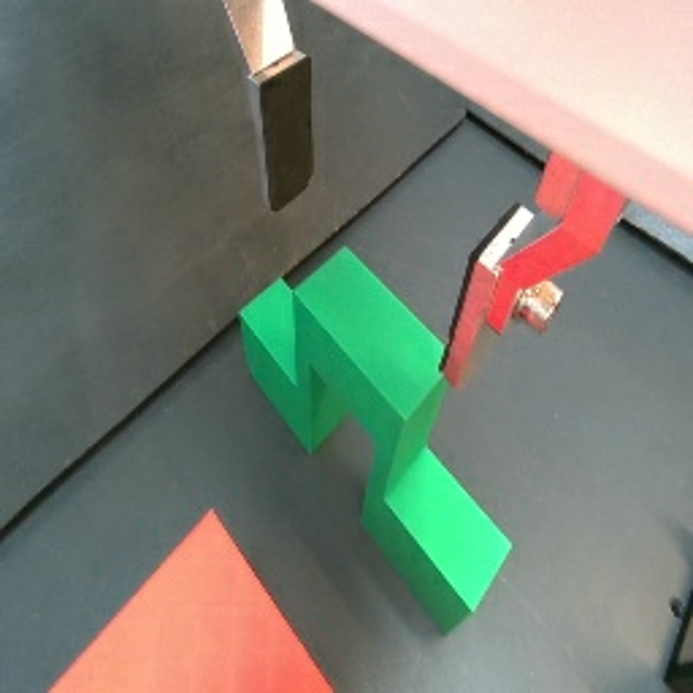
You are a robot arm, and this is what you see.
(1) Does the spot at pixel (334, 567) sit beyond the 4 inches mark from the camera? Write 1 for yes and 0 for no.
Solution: 1
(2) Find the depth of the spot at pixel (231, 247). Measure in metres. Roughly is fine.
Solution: About 0.28 metres
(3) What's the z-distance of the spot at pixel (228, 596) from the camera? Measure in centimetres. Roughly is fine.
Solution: About 16 centimetres
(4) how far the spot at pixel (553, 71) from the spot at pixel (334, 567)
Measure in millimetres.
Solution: About 201 millimetres
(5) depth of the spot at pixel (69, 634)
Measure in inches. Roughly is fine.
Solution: About 8 inches
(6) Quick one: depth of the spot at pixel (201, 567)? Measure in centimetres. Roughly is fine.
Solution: About 17 centimetres
